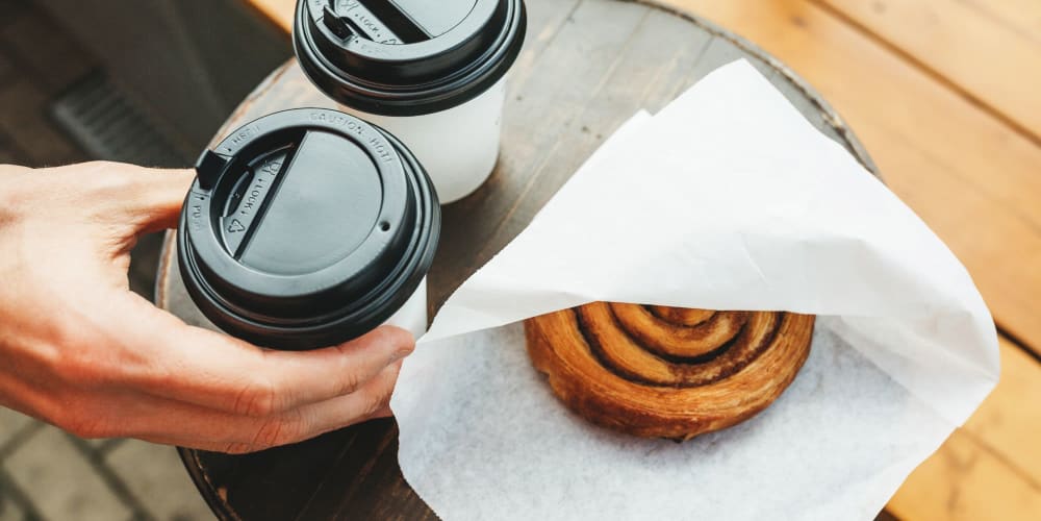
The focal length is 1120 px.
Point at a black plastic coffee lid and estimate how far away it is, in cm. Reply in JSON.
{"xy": [307, 229], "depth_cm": 38.1}
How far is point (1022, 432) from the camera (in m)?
0.541
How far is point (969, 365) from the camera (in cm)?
44.0
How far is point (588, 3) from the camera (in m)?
0.564
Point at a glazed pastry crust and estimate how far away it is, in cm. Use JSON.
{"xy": [673, 373], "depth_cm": 43.8}
